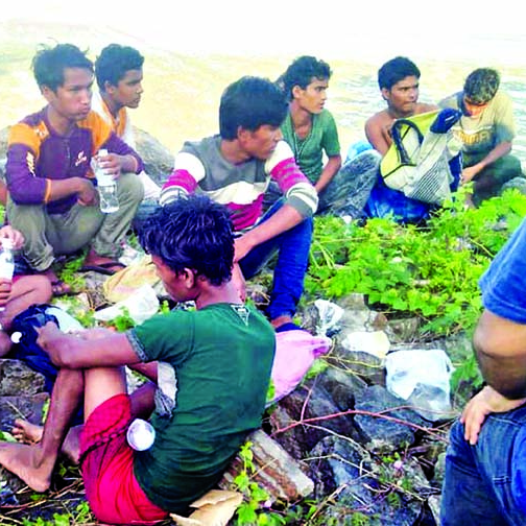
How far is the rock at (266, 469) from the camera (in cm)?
271.3
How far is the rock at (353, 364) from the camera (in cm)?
394.7
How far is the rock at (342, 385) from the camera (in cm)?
367.2
